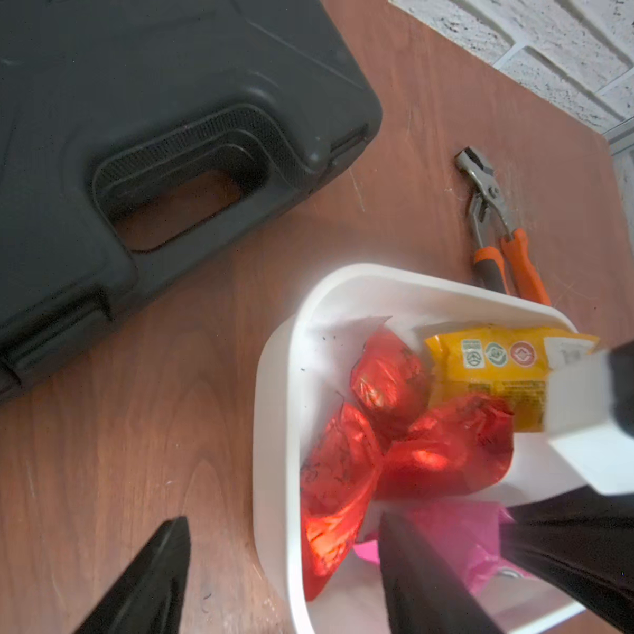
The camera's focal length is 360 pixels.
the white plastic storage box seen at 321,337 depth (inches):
8.7
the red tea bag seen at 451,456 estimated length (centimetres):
7.2
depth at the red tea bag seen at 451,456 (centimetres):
19.1
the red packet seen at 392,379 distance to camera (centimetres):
21.0
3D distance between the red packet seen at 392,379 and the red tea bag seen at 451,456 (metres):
0.049
